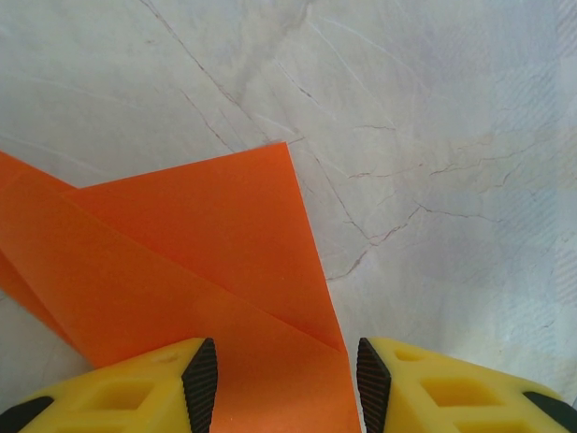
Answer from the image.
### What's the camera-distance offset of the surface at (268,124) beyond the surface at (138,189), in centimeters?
around 2.3 cm

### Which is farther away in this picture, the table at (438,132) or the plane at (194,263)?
the table

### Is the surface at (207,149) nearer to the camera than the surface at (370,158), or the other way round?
the surface at (207,149)

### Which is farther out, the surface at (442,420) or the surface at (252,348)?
the surface at (252,348)

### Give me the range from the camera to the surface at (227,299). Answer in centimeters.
around 9.7 cm

